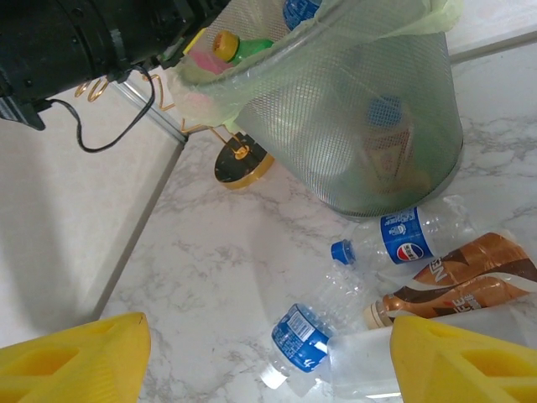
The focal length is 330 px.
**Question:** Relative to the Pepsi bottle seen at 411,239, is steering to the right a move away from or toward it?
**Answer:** toward

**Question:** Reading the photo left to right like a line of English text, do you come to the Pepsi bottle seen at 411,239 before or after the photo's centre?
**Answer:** after

